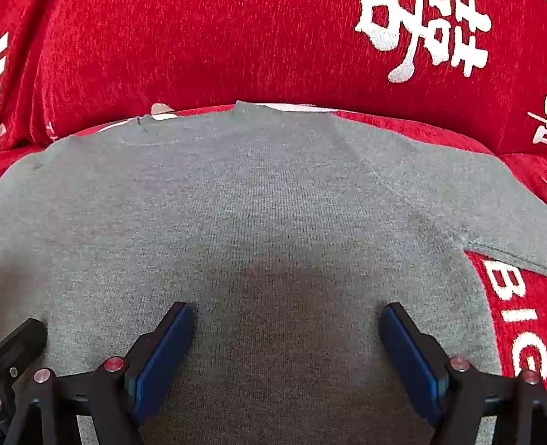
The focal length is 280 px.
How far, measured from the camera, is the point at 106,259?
0.14 m

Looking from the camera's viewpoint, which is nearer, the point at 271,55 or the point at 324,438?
the point at 324,438

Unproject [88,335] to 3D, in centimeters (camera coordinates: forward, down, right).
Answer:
(10.3, 5.2, -8.9)

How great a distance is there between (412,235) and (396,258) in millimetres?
21

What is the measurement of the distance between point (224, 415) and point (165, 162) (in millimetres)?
192

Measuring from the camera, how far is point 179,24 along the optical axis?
0.25 metres

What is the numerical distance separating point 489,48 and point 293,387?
0.43m

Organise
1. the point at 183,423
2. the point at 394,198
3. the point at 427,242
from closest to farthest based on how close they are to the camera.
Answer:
the point at 183,423 < the point at 427,242 < the point at 394,198

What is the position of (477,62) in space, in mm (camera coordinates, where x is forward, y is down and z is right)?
(241, -210, 256)

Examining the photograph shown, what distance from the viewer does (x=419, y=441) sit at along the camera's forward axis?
0.227 ft

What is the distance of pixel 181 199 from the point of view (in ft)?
0.57

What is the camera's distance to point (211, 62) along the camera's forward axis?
284mm

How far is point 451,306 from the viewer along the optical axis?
4.22 inches

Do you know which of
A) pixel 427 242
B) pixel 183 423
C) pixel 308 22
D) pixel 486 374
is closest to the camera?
pixel 486 374

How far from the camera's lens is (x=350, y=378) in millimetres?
92

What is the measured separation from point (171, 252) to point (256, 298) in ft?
0.18

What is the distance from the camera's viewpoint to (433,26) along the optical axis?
227mm

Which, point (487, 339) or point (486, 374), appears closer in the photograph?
point (486, 374)

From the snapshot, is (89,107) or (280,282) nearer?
(280,282)

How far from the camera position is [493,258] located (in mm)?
136

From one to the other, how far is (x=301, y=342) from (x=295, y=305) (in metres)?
0.02

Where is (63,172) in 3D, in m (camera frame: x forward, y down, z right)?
(0.218, -0.052, -0.211)

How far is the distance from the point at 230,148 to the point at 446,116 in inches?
11.49
